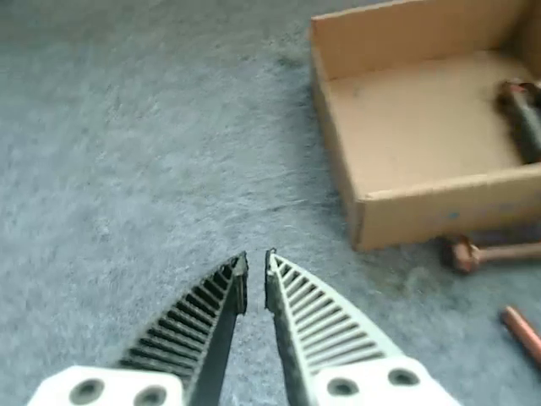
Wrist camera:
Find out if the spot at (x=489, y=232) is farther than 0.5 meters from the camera no
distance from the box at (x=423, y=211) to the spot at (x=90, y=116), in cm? approximately 27.1 centimeters
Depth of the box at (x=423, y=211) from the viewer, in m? approximately 0.181 meters
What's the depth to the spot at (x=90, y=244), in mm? approximately 248 millimeters
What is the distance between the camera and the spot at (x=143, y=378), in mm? approximately 73 millimeters
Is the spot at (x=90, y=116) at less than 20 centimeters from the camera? no
